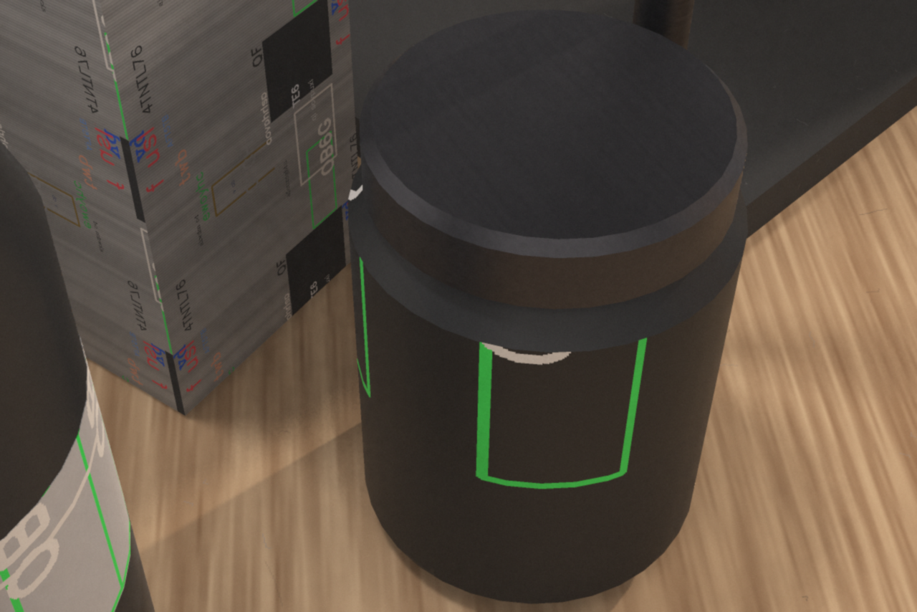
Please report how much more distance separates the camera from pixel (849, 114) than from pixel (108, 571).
Depth difference is 190 mm.
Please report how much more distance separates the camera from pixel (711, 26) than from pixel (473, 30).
Depth difference is 149 mm.
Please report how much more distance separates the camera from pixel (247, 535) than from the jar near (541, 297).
Depth difference is 75 mm.
